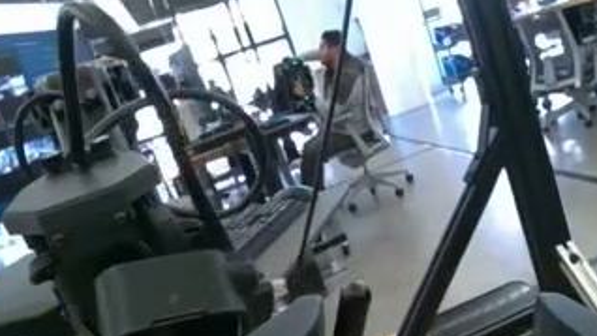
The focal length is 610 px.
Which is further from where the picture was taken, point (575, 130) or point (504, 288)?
point (575, 130)

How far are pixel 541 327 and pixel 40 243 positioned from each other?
0.221 metres

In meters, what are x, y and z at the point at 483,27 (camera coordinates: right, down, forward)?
(0.168, -0.128, 0.545)

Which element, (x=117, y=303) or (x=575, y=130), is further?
(x=575, y=130)

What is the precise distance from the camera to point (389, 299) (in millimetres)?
2923

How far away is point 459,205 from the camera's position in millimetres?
572

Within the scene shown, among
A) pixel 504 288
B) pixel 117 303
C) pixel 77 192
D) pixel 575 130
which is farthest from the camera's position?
pixel 575 130

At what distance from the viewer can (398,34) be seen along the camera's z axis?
5749mm

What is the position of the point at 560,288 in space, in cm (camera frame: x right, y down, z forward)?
(26.2, 12.0, 57.6)

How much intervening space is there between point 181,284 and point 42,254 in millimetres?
77

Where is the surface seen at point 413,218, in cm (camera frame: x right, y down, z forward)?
(77.4, 33.9, 399.0)

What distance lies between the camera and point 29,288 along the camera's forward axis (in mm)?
1106

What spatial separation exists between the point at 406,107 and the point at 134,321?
5.756m

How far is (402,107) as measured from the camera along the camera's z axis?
5.807m

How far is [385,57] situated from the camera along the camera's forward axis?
576.7 cm

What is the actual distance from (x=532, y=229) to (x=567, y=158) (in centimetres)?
366.6

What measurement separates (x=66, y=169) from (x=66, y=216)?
0.058 metres

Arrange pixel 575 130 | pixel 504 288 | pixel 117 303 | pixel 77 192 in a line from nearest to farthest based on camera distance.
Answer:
pixel 117 303, pixel 77 192, pixel 504 288, pixel 575 130

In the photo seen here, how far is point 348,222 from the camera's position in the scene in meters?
4.431

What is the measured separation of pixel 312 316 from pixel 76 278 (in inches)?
7.56

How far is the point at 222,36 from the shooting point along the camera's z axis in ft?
19.622

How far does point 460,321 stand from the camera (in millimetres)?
678
